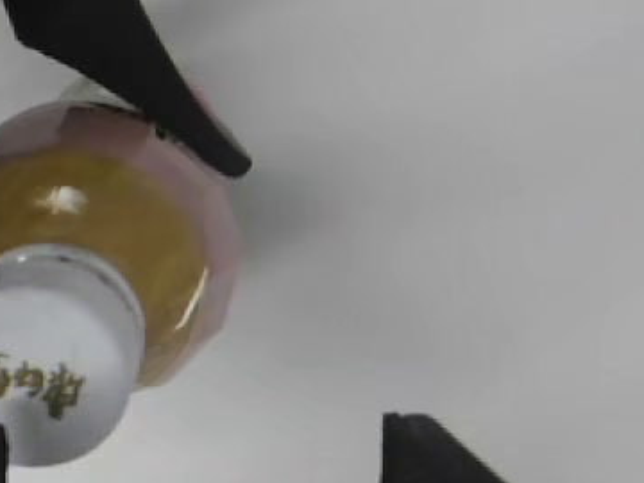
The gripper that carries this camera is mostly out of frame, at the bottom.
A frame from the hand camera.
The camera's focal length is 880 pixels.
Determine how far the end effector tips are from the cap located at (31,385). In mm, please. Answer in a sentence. It measures 28 mm.
